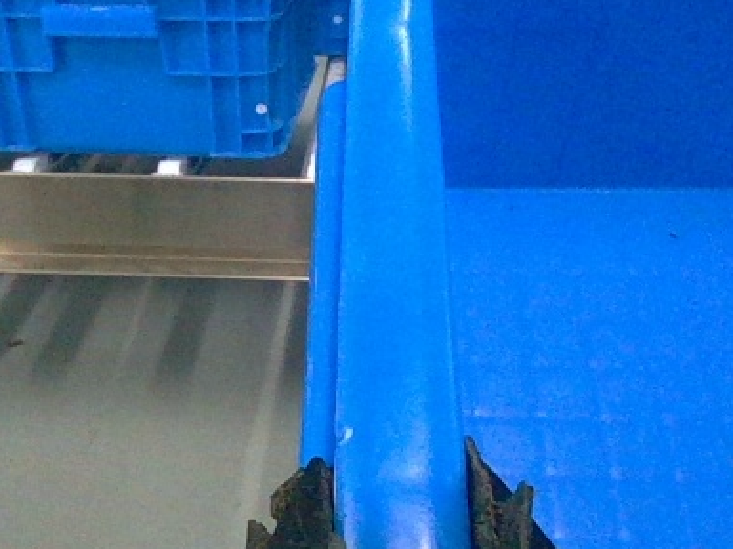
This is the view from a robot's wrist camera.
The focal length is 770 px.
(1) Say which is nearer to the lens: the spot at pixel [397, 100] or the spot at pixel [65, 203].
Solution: Going with the spot at pixel [397, 100].
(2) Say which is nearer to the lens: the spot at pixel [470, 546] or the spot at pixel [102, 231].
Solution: Going with the spot at pixel [470, 546].
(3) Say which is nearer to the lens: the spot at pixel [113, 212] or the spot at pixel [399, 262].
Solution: Going with the spot at pixel [399, 262].
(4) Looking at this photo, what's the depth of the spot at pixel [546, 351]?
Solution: 28.3 centimeters or so.
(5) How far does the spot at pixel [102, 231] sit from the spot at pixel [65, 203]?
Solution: The distance is about 4.0 centimeters.
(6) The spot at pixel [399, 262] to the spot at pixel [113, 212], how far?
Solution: approx 63.0 centimeters
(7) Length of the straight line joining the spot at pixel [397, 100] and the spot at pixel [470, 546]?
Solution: Around 7.8 centimeters, point to point.
